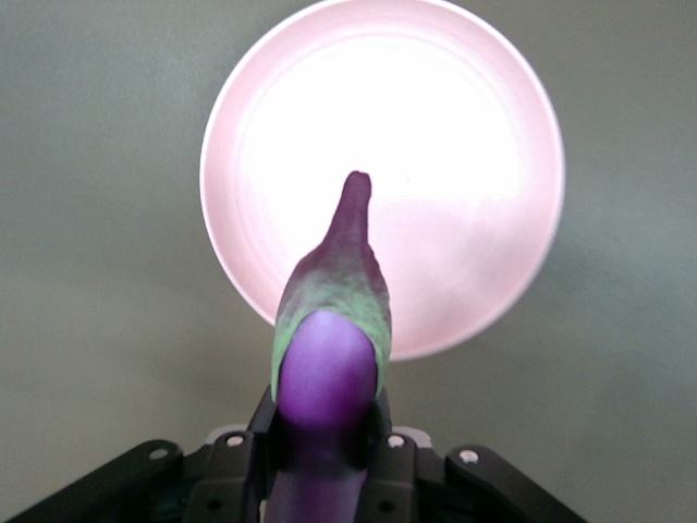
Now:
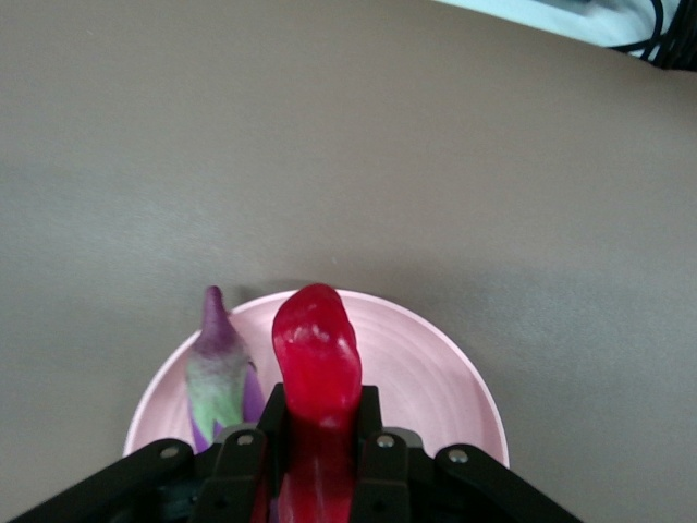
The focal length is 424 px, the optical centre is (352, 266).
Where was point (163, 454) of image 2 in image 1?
on the gripper
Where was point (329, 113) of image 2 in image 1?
out of view
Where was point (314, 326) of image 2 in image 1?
moved
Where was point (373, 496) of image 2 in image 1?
on the gripper
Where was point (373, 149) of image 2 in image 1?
out of view
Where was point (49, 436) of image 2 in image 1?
[129, 114]
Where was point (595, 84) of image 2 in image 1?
out of view
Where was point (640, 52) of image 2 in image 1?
out of view
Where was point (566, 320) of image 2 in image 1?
[651, 86]
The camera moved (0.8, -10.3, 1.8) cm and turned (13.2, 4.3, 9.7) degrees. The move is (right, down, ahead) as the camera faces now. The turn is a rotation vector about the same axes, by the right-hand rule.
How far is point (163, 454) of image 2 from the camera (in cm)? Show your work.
Same point in image 1: it moves with the camera, so can't triangulate
Estimated depth ≈ 10.8 cm
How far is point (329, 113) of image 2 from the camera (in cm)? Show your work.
Same point in image 1: out of view, so can't triangulate
Estimated depth ≈ 24.6 cm
